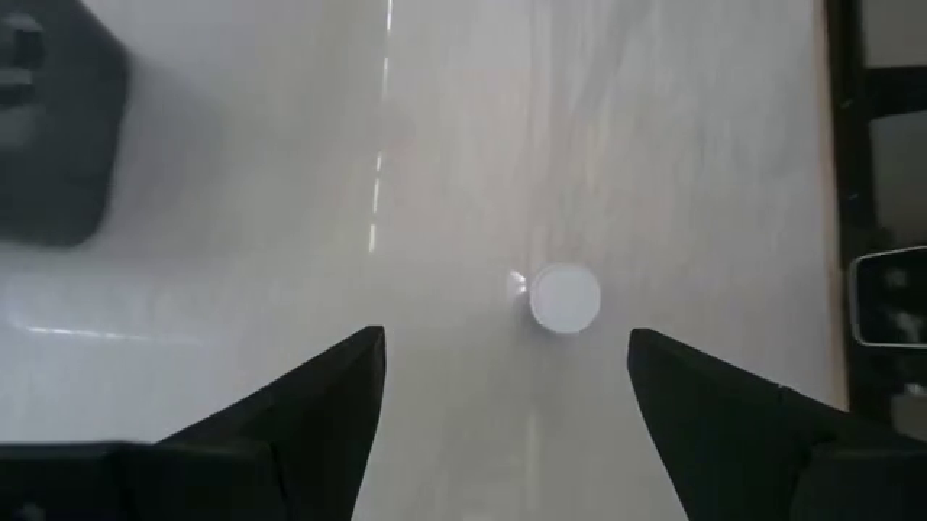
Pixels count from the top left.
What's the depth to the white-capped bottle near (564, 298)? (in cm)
19.0 cm
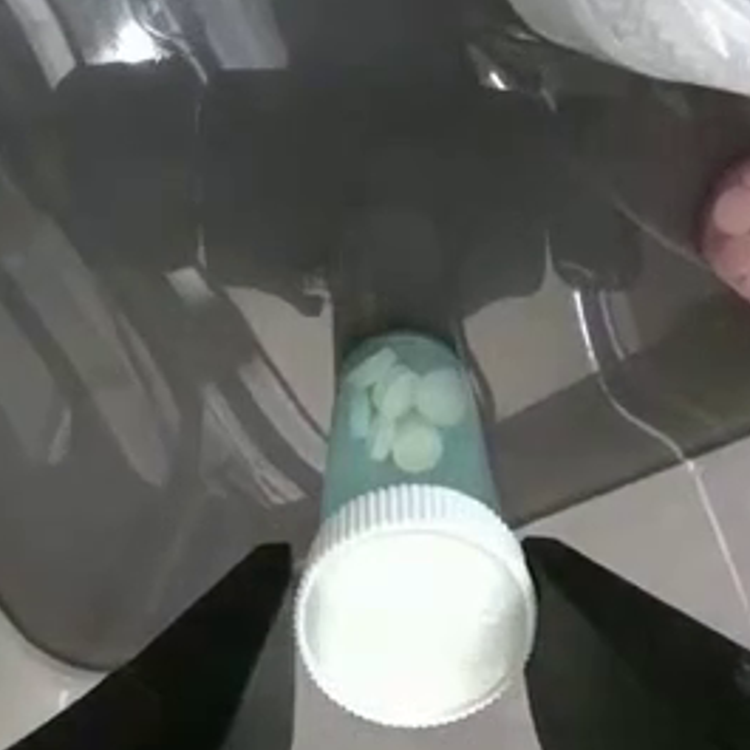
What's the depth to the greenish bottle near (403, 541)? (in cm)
9.2 cm
